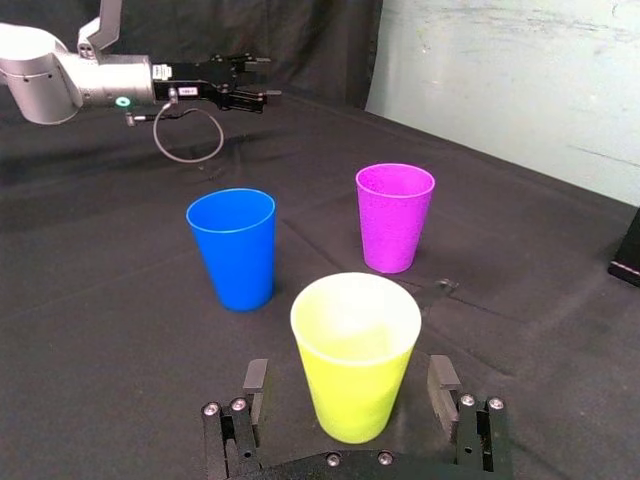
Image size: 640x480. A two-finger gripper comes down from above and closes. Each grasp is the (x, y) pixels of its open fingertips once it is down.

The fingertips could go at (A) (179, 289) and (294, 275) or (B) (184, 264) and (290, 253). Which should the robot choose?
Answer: B

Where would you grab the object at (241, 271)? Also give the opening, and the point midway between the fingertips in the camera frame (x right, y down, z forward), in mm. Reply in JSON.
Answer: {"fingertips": [[188, 271], [290, 249]], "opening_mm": 74, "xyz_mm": [-60, 10, 283]}

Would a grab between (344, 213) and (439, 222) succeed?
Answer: Yes

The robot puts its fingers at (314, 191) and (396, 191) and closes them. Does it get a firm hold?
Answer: No

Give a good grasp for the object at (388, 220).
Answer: [[343, 206], [442, 214]]

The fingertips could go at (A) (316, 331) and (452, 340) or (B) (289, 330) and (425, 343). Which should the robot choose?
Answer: B

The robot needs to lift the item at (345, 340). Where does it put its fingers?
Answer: [[276, 348], [434, 358]]

